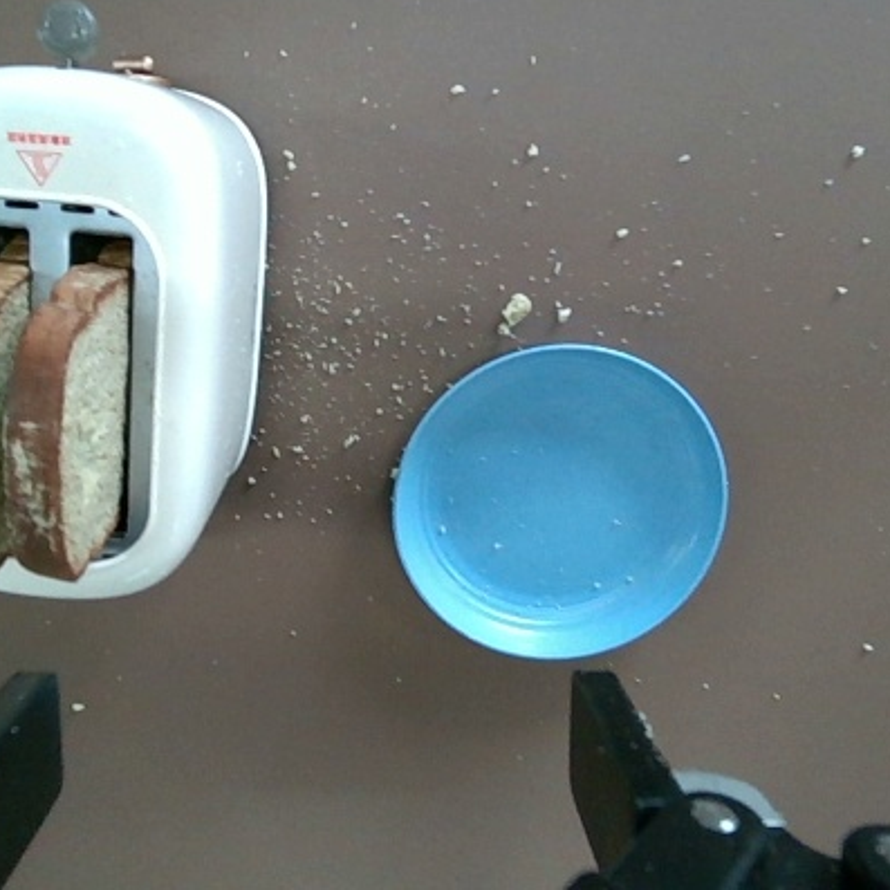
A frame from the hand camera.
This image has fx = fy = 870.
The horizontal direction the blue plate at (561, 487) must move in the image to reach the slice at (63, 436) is left.
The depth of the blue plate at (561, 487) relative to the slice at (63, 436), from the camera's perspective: farther.
